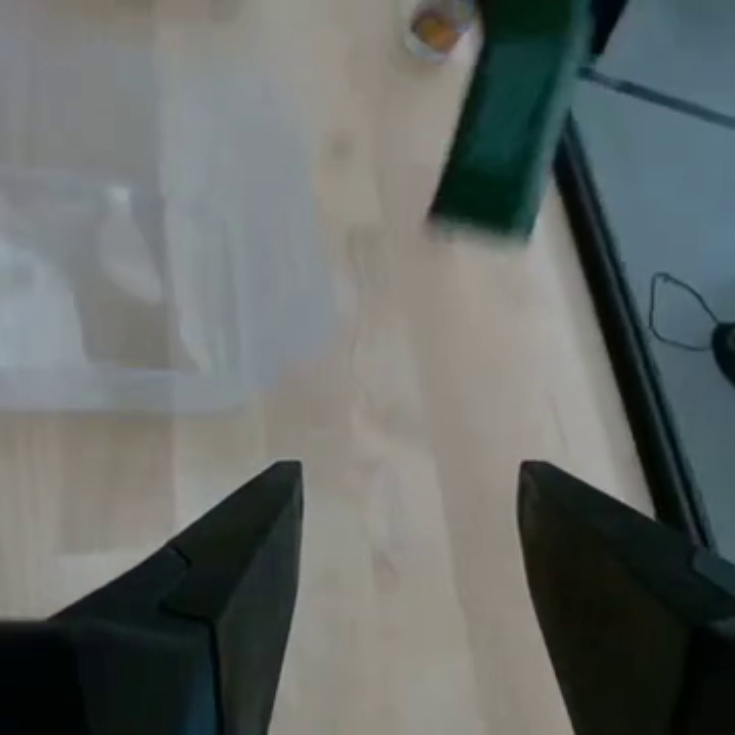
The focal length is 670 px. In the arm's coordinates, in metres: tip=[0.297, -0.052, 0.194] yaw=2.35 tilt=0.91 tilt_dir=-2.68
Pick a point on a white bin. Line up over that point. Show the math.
White bin: at (13, 217)
Where the gripper would land: (188, 624)
Gap right in the picture ≈ -0.106 m
Gap up in the picture ≈ 0.176 m
Picture right, in the arm's axes = (cos(yaw), sin(yaw)) = (cos(2.35), sin(2.35)) = (-0.703, 0.711)
Picture up, in the arm's axes = (-sin(yaw), cos(yaw)) = (-0.711, -0.703)
Move = gap right × picture right + gap up × picture up = -0.106 × (-0.703, 0.711) + 0.176 × (-0.711, -0.703) = (-0.051, -0.199) m
New position = tip + move = (0.297, -0.052) + (-0.051, -0.199) = (0.246, -0.251) m
Length of the move = √((-0.051)² + (-0.199)²) = 0.205 m
Lined up to begin with (within 0.02 m)? 0.205 ≥ 0.02, so no
